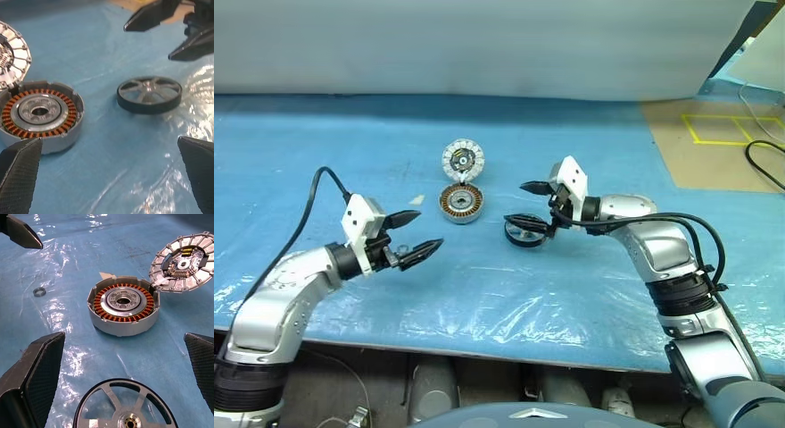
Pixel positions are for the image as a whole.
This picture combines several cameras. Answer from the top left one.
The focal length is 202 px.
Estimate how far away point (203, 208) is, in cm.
8.2
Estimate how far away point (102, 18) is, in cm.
51.2
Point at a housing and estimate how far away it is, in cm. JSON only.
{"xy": [38, 116], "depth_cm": 20.5}
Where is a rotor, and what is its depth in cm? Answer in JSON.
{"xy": [149, 94], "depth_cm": 25.4}
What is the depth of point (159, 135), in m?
0.24
